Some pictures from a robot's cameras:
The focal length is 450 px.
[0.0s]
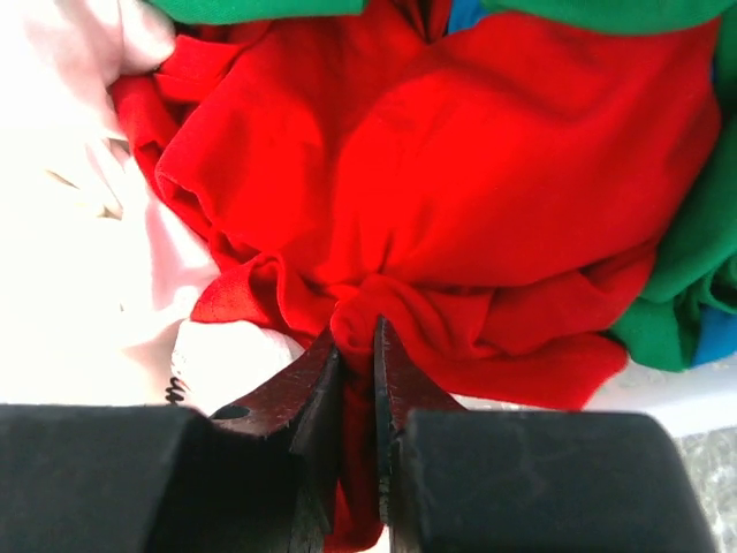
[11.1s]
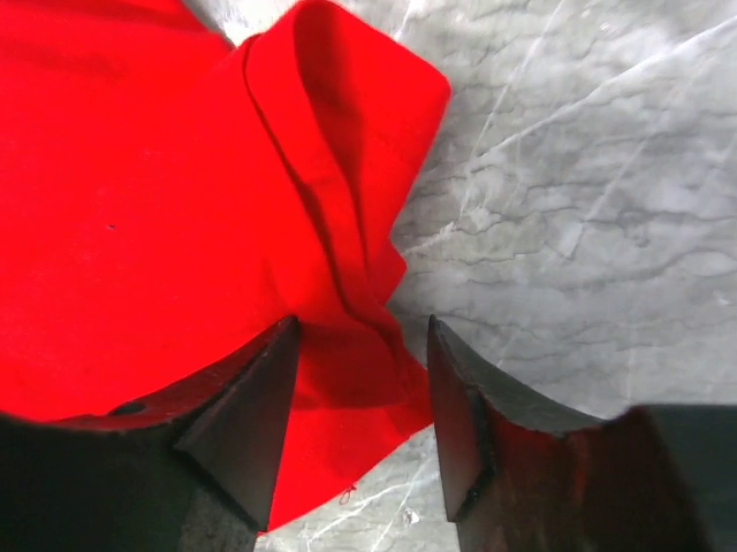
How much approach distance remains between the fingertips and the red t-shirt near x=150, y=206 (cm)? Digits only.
2.7

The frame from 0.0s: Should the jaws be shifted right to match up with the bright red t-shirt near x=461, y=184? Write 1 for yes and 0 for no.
1

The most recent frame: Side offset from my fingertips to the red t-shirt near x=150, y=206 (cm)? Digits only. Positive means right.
-6.8

